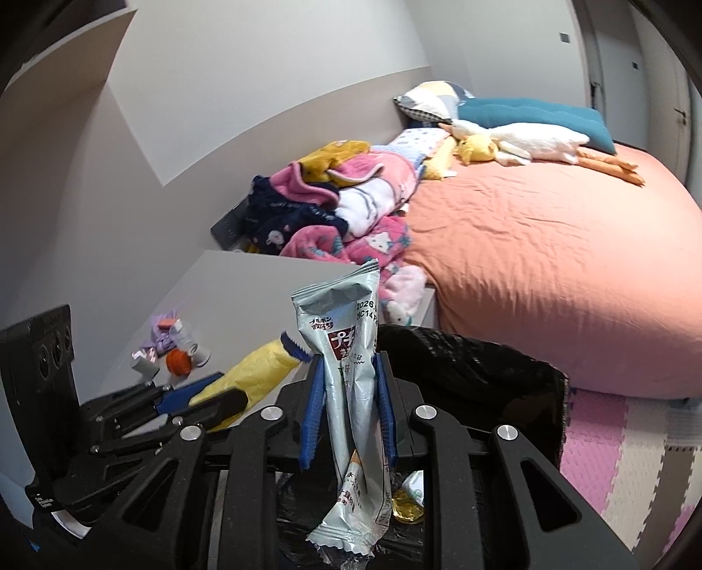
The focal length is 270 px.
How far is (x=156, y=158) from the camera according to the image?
460 millimetres

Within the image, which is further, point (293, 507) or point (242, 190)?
point (242, 190)

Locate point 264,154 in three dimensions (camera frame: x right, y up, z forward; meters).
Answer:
(-0.275, 0.442, 0.734)

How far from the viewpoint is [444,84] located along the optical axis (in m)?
1.342

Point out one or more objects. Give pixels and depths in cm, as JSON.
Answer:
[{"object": "teal cushion", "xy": [531, 116], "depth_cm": 101.8}, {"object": "white plush goose", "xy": [527, 140], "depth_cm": 94.3}, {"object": "salmon sheet", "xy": [549, 263], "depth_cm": 60.8}, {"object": "dark red label", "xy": [342, 343], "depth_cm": 12.2}]

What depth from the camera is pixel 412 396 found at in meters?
0.090

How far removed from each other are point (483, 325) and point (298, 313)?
71.4 centimetres

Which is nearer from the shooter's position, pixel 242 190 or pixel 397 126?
pixel 242 190

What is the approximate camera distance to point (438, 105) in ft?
4.213

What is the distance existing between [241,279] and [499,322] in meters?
0.665

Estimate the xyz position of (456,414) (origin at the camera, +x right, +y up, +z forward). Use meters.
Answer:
(0.196, -0.224, 0.442)

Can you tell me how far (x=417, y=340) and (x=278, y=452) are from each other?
0.353 m

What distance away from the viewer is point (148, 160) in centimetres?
44.1

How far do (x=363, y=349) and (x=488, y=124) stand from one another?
168.0 cm

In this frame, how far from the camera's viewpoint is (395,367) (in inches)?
17.81

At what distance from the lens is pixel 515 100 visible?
1182 millimetres

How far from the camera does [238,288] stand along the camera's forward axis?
46.1 centimetres

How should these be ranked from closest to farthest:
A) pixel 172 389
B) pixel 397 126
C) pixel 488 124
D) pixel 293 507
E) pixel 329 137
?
pixel 172 389 → pixel 293 507 → pixel 329 137 → pixel 488 124 → pixel 397 126
